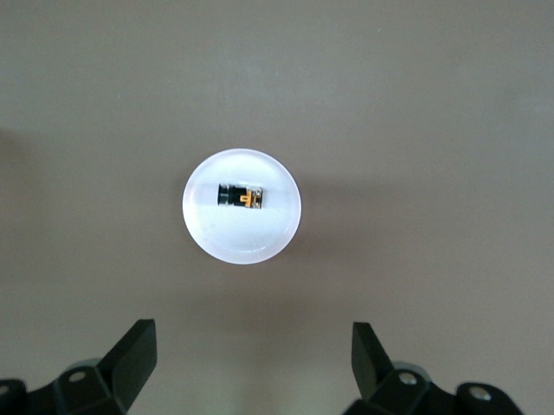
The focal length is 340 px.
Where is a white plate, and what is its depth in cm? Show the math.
Pixel: (235, 233)
Endpoints: (183, 206), (300, 206)
Size in the image = 300 - 183 = 117 px
Physical size ≈ 18.4 cm
Distance from the camera = focal length × physical size / size in the image = 340 × 18.4 / 117 = 53.5 cm
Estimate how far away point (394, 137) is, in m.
0.517
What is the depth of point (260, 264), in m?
0.561
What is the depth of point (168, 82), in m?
0.498
